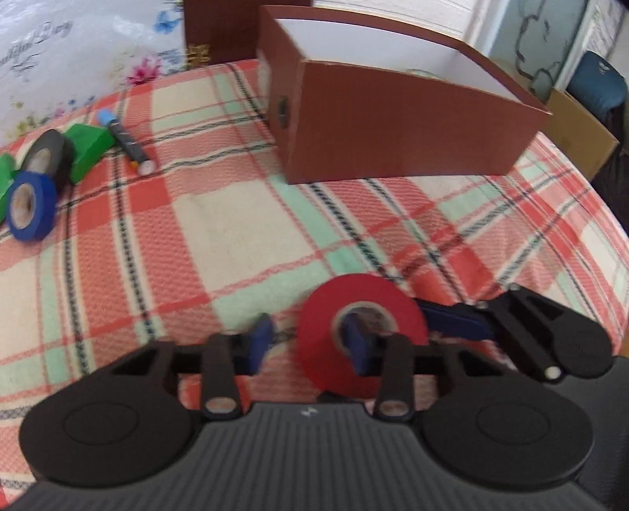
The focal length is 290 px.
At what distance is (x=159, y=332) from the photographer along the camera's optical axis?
0.142m

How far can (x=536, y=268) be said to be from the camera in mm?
199

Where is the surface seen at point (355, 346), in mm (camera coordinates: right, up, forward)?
(20, -37, 111)

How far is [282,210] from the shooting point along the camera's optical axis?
204mm

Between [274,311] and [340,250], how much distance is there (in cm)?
6.1

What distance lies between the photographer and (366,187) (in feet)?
0.758

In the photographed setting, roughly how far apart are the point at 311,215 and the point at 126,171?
160 millimetres

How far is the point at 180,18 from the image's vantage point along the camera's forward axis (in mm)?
268

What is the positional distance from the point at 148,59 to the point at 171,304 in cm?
35.2

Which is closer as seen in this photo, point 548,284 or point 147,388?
point 147,388

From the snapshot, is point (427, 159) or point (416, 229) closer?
point (416, 229)

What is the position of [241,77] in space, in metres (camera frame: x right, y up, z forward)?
(-0.080, 0.218, 0.313)

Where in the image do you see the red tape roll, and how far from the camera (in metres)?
(315,354), 0.134 metres

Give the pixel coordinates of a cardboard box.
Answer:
(578, 134)

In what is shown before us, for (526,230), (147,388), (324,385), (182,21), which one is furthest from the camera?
(182,21)

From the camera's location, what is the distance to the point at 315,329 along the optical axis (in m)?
0.140

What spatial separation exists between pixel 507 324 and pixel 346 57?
32.1cm

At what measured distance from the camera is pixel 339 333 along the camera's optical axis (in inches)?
5.43

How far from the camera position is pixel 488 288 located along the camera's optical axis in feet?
0.611
